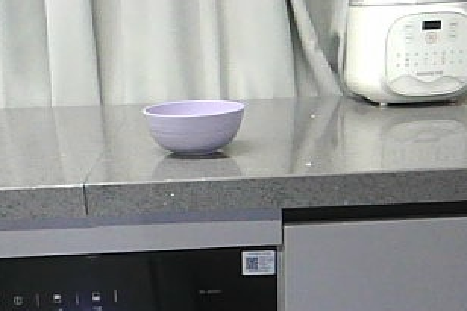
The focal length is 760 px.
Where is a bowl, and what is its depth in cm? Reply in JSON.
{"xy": [187, 128], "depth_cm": 93.5}
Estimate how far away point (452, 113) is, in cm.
120.9
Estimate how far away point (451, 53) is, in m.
1.244
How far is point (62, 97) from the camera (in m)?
1.467
